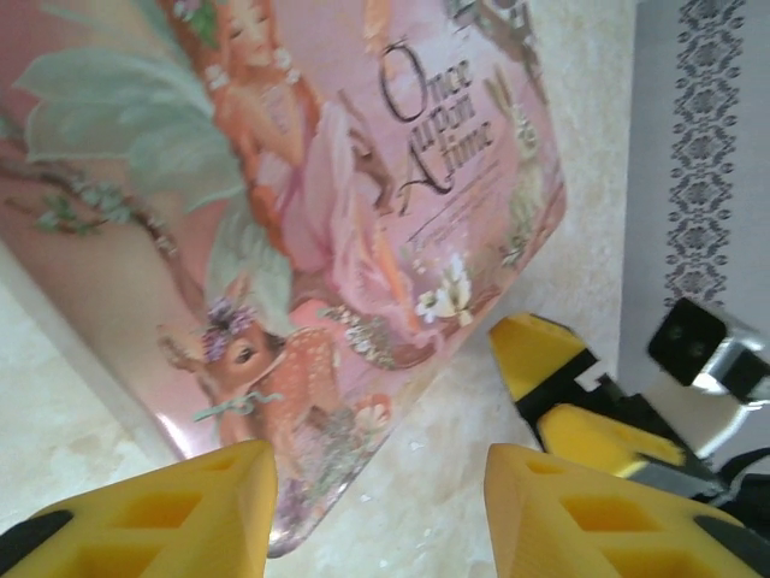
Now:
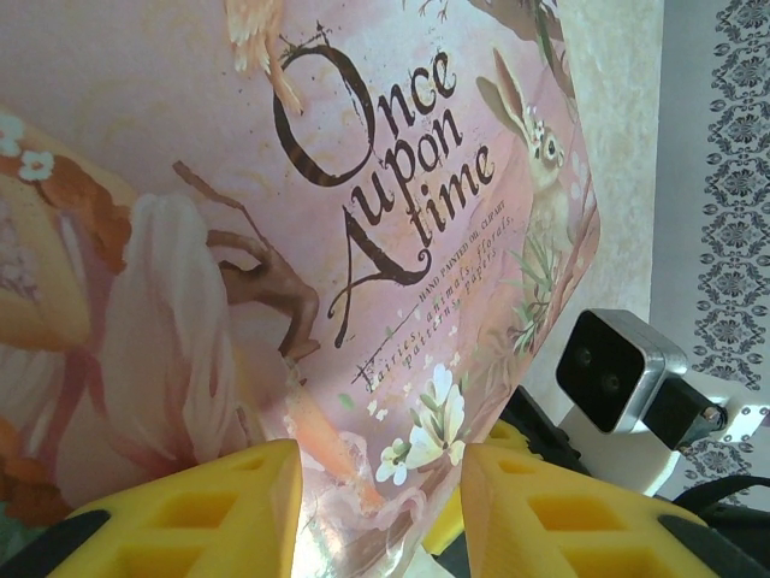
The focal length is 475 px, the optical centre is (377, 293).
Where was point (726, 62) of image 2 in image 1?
[685, 93]
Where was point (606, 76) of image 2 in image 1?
[582, 90]
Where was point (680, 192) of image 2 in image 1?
[649, 202]
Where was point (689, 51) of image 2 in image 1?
[655, 82]
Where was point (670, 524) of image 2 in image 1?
on the gripper
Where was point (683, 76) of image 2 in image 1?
[651, 103]
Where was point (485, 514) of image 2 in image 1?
on the gripper
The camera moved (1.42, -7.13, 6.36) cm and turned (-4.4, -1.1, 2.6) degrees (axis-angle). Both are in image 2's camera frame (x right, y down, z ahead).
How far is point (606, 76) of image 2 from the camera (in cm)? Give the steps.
Match in image 1: (582, 90)
Lens distortion: small
With the camera's turn undone = (582, 90) rotated by (4.4, 1.1, -2.6) degrees = (590, 33)
Disparity in y = 33 - 76 = -43 px
Pixels from centre = 33 - 293 = -260 px
Depth = (focal length * move down - pixels from centre * move ahead) / disparity = (475 * (-7.13) - (-260) * 6.36) / (-43) = (-3386.75 - (-1653.6)) / (-43) = -1733.15 / (-43) = 40.3 cm
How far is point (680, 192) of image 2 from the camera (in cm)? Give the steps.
Match in image 1: (649, 202)
Lens distortion: small
With the camera's turn undone = (649, 202) rotated by (4.4, 1.1, -2.6) degrees = (661, 149)
Disparity in y = 149 - 192 = -43 px
Pixels from centre = 149 - 293 = -144 px
Depth = (focal length * move down - pixels from centre * move ahead) / disparity = (475 * (-7.13) - (-144) * 6.36) / (-43) = (-3386.75 - (-915.84)) / (-43) = -2470.91 / (-43) = 57.5 cm
